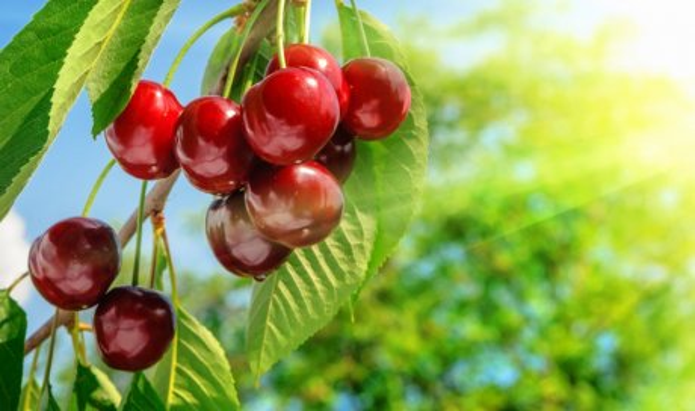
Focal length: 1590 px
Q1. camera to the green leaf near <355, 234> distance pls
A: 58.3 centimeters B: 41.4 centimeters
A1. B: 41.4 centimeters

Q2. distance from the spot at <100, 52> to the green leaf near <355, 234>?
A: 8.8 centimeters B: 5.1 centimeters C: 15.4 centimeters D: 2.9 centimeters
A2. A: 8.8 centimeters

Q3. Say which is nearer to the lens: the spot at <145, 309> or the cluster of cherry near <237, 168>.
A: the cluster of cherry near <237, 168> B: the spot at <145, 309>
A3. A: the cluster of cherry near <237, 168>

